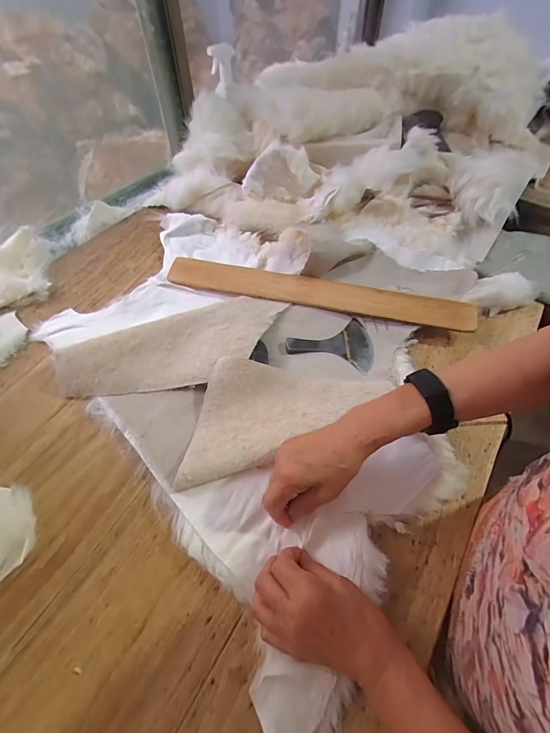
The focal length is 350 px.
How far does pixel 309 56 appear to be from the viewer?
143.1 cm

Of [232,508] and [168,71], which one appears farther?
[168,71]

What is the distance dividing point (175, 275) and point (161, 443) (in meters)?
0.304

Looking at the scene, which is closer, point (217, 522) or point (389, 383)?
point (217, 522)

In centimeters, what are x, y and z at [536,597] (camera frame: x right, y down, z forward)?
(17.0, 15.0, 22.7)

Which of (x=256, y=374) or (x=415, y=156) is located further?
(x=415, y=156)

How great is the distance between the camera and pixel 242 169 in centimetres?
77.2

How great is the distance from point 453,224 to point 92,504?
0.763 metres

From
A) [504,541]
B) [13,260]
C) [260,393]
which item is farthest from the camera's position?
[13,260]

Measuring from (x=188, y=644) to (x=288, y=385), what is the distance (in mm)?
300

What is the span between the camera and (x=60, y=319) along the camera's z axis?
563mm

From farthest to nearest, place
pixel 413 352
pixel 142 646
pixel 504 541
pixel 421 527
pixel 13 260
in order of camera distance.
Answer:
pixel 13 260 → pixel 413 352 → pixel 421 527 → pixel 142 646 → pixel 504 541

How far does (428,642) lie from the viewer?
1.076 ft

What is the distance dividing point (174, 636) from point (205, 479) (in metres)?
0.146

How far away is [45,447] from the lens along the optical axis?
0.449 metres

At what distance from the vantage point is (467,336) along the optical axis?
0.555 metres

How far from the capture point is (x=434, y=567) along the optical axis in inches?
14.39

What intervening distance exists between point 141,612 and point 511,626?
1.049 ft

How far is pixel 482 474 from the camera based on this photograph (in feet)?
1.388

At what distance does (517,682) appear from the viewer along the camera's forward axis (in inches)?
8.46

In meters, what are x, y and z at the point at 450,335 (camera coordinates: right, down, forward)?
(0.281, -0.050, 0.558)

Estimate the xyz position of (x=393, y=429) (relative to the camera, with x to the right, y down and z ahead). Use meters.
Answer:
(0.116, 0.061, 0.339)

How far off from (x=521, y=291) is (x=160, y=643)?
2.347 feet
